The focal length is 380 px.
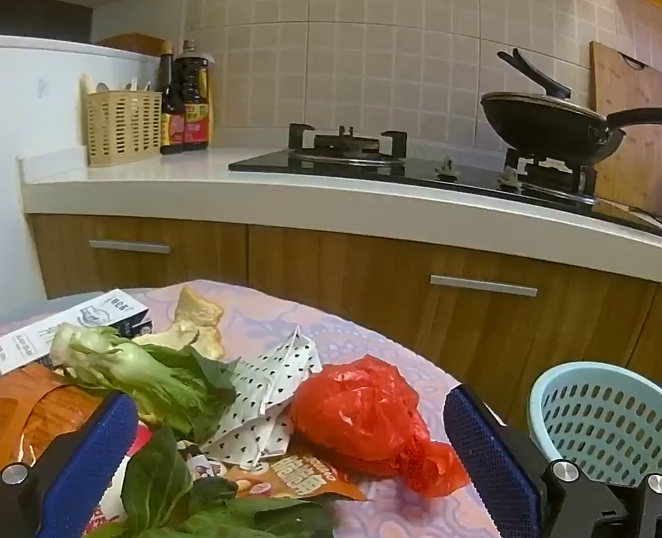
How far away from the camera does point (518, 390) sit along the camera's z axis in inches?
19.39

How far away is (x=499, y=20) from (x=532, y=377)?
2.827ft

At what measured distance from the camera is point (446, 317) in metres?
0.466

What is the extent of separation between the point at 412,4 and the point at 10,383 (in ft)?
3.465

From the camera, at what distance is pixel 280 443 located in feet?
0.623

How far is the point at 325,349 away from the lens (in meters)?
0.310

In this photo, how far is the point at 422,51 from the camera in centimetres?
83.6

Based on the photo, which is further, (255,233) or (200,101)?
(200,101)

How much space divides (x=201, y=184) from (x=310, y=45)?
0.653 meters

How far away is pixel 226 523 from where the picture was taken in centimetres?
10.5

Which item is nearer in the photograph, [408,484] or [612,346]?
[408,484]

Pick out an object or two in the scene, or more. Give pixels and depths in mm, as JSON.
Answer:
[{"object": "crumpled red plastic bag", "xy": [357, 422], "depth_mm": 174}, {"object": "white dotted face mask", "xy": [269, 403], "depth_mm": 197}, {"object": "small snack wrapper", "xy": [298, 477], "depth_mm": 165}]

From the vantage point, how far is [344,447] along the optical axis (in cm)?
17.5

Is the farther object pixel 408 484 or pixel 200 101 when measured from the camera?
pixel 200 101

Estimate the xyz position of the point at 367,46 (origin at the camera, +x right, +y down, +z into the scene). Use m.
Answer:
(0.105, -0.563, 0.849)

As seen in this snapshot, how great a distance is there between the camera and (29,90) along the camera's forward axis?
16.64 inches

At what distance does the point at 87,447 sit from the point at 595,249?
0.509 m

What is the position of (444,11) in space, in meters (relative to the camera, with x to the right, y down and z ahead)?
(0.307, -0.656, 0.785)
